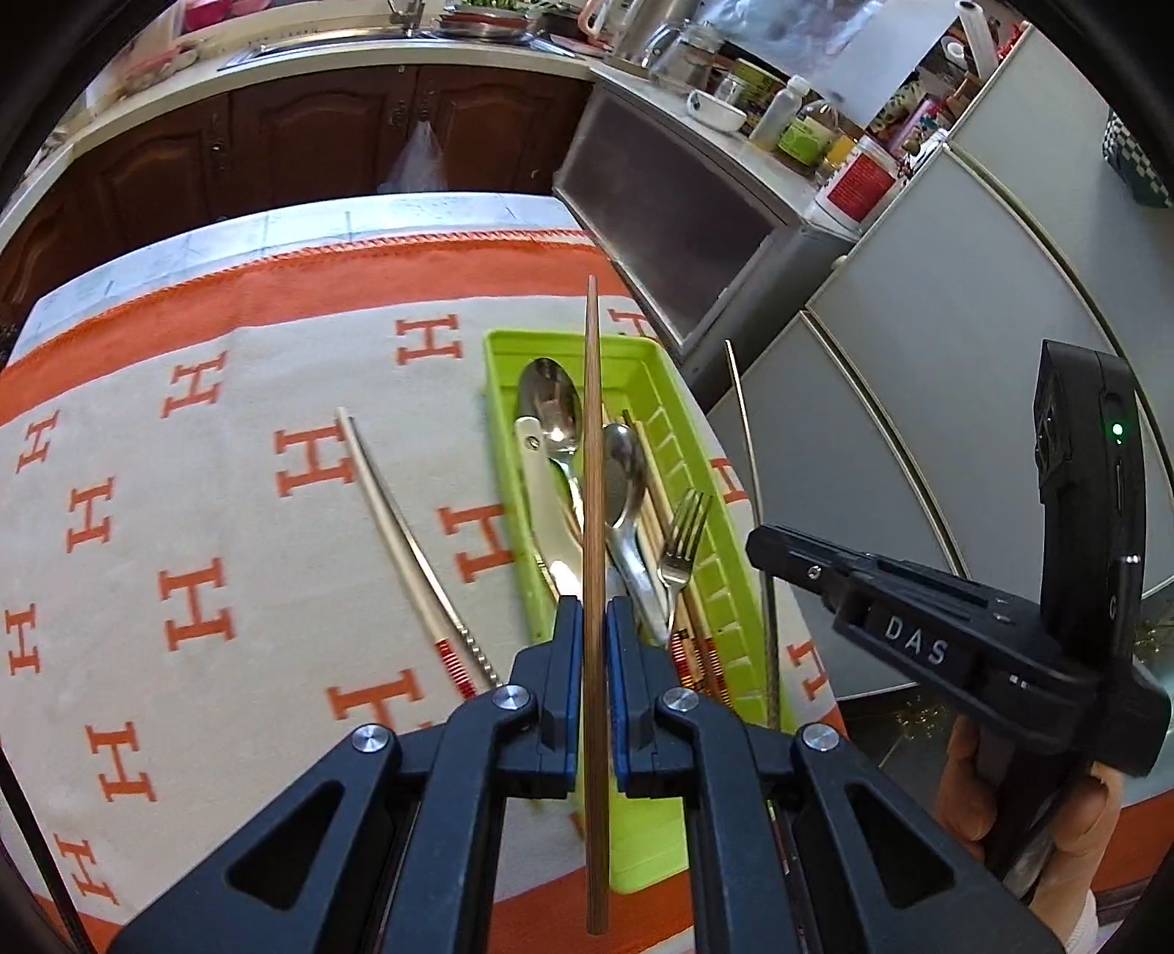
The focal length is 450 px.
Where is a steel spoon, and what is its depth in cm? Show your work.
Pixel: (621, 442)
Endpoints: (617, 422), (642, 621)
Span in the image = sqrt((642 - 617)**2 + (621 - 422)**2) = 201 px
Physical span ~ 11.2 cm
Distance from the camera = focal length * physical span / span in the image = 450 * 11.2 / 201 = 25.1 cm
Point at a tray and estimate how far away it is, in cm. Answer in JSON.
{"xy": [637, 376], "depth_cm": 30.5}
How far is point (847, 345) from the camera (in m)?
0.492
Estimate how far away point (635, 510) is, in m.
0.261
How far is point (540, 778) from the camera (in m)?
0.066
